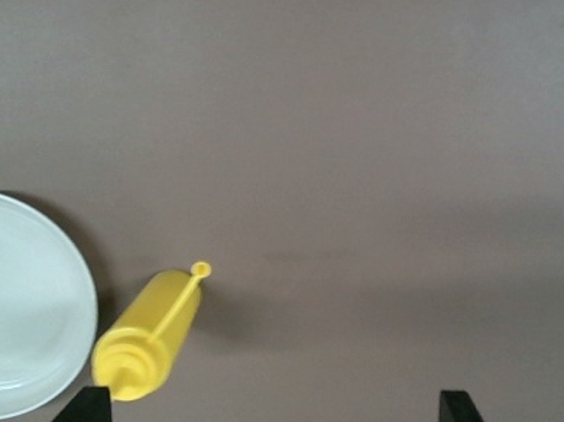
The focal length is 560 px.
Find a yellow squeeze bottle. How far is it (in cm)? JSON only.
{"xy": [135, 354], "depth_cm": 33.8}
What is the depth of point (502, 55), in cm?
46.7
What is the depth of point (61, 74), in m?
0.449
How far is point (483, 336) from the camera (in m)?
0.506
